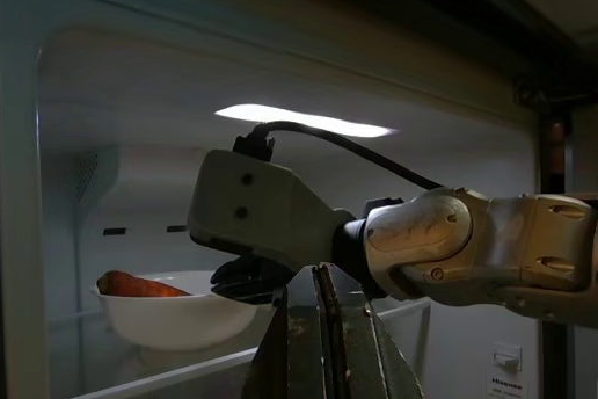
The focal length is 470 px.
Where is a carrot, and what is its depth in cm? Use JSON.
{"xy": [116, 282], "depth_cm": 37.9}
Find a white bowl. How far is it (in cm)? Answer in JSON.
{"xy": [196, 321], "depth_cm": 36.6}
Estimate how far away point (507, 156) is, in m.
0.49
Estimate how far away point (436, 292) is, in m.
0.25
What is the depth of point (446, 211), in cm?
23.7
